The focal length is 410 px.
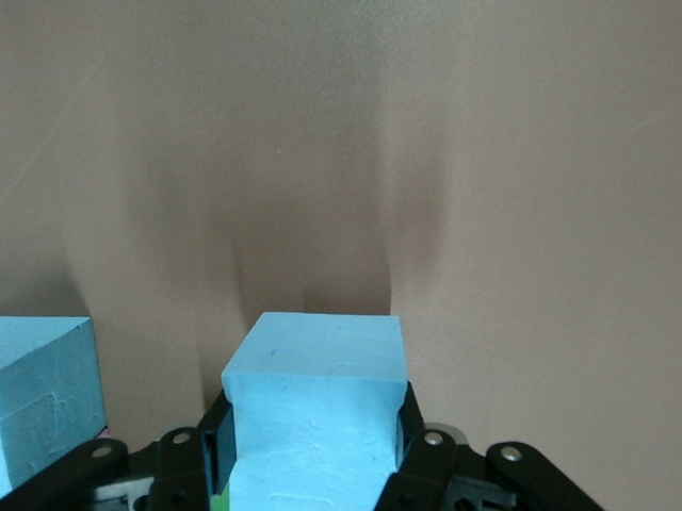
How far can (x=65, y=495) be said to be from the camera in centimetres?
9.0

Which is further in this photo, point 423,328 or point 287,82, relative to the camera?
point 423,328

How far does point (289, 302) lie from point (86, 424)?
0.115 meters

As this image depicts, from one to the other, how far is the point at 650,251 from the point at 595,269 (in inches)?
1.05

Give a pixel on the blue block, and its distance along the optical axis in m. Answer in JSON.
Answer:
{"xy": [318, 410], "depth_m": 0.134}

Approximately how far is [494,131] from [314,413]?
0.140 m

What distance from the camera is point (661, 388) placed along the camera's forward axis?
0.208 m

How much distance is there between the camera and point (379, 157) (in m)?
0.184

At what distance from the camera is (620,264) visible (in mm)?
194

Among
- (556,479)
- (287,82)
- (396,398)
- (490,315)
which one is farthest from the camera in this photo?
(490,315)

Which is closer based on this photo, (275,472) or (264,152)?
(275,472)

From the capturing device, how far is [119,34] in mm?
174

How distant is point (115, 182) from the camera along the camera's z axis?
0.615 ft

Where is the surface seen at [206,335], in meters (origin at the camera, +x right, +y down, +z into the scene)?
(-0.068, 0.037, 0.203)

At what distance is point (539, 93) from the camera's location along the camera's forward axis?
0.586 ft

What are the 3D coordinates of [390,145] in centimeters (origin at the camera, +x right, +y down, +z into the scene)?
(2.0, -5.1, 18.3)

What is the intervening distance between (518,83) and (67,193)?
0.208 metres

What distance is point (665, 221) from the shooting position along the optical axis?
0.190 metres
